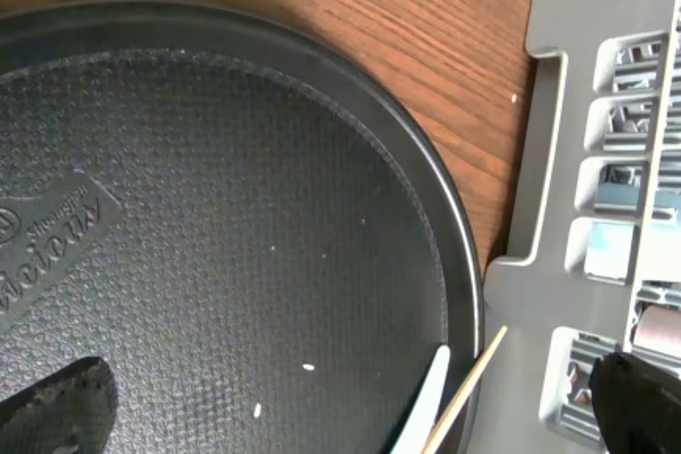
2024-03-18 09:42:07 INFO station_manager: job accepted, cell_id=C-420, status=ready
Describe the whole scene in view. A round black tray with a textured surface and raised lettering sits on a brown wooden surface, with a few tiny white specks on it. To the right is a grey plastic rack or basket with rectangular openings. A white pointed object and a thin light-brown stick lie near the tray's rim, and dark gripper fingertips show at the lower left and right edges.
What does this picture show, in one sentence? It shows a round black textured tray beside a grey plastic rack on a wooden surface, with a white pointed object and a thin wooden-looking stick at the bottom.
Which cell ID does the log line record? The cell ID in the log line is C-420.
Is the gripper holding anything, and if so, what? The gripper doesn't appear to be holding anything, as nothing is visible between its two dark fingertips.
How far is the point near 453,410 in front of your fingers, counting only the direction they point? 153 mm
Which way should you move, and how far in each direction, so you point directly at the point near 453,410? Right: 60 mm, down: 181 mm
